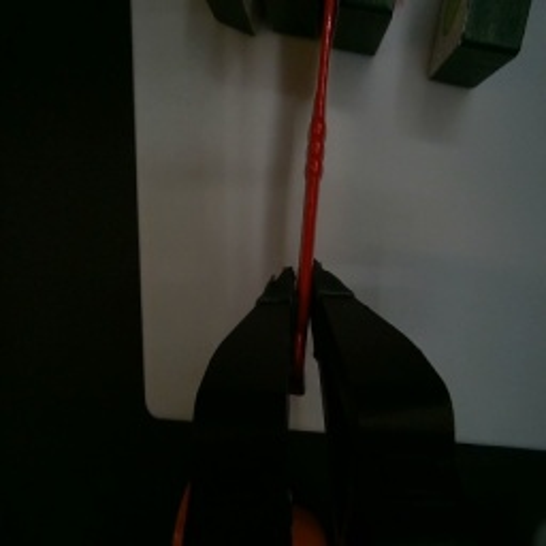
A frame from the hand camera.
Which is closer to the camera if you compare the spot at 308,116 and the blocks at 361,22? the blocks at 361,22
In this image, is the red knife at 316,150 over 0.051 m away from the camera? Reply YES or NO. YES
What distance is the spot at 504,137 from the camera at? 0.145 m
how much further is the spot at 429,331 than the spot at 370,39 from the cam 0.031 m
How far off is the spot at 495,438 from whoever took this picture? 0.169 m
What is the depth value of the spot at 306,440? 0.180 m
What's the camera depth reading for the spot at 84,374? 0.184 m
